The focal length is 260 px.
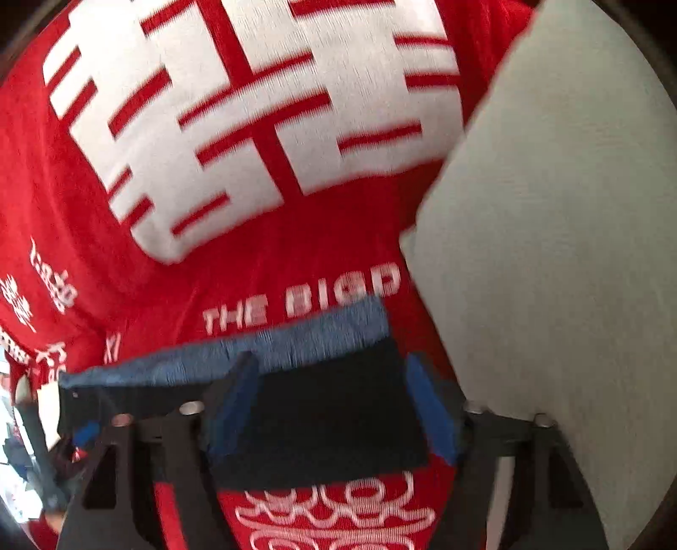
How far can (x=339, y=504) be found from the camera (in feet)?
0.531

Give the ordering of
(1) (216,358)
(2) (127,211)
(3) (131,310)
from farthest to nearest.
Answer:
(3) (131,310) > (1) (216,358) > (2) (127,211)

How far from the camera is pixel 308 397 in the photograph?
20.7 cm

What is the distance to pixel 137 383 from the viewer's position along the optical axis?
0.877 feet

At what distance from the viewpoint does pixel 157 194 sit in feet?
0.600

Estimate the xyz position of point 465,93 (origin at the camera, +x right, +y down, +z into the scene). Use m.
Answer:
(0.109, -0.161, 0.148)

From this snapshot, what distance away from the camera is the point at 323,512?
16.2 cm

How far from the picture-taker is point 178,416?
65 mm

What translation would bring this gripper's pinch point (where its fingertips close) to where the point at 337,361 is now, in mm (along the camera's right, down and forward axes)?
(3, 25, 83)

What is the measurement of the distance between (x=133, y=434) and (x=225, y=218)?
0.205 m

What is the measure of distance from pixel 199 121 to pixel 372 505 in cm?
33.0

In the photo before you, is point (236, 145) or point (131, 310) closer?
point (236, 145)

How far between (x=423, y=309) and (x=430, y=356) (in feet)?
0.133

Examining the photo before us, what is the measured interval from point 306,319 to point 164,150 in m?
0.197

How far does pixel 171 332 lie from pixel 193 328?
0.047 meters

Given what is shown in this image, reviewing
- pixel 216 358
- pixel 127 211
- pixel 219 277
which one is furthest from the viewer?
pixel 219 277

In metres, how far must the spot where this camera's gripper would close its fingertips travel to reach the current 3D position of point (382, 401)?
0.087

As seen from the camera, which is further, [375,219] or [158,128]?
[375,219]

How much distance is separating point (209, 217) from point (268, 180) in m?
0.068

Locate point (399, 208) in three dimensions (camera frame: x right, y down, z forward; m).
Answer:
(0.062, -0.075, 0.230)

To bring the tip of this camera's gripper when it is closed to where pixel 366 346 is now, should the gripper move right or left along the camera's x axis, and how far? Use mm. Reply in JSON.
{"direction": "right", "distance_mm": 27}

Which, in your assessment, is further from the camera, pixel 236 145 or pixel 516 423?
pixel 236 145

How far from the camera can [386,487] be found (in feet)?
0.522

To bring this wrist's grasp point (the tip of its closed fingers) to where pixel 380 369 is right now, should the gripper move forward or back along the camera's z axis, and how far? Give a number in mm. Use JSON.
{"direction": "forward", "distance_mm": 70}

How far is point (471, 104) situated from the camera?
154 mm

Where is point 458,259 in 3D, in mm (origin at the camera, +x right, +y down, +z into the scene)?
(81, -19, 152)

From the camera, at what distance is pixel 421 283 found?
8.08 inches
